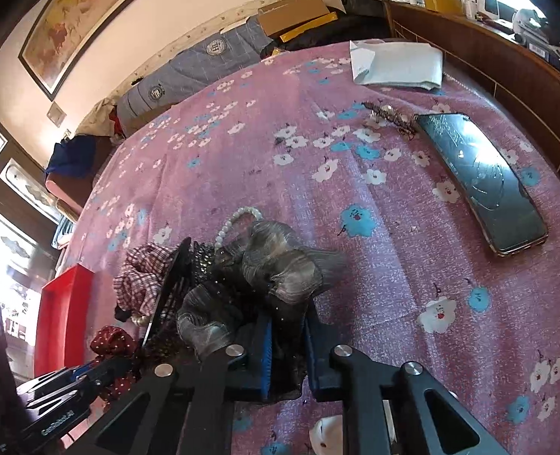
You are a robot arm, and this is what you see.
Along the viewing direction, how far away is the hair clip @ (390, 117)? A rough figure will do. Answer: Depth: 20 cm.
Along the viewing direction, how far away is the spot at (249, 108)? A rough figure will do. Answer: Depth: 33 cm.
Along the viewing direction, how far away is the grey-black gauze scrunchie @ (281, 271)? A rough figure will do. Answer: Depth: 11 cm.
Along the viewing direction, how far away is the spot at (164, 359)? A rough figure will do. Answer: Depth: 14 cm.
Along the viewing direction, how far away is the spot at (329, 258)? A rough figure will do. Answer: Depth: 11 cm.
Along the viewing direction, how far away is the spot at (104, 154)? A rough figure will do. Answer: Depth: 149 cm.
